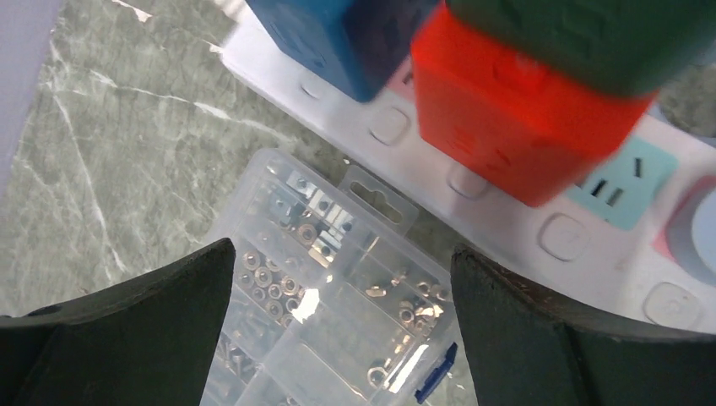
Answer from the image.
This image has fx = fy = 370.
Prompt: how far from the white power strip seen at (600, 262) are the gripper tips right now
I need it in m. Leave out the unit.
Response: 0.098

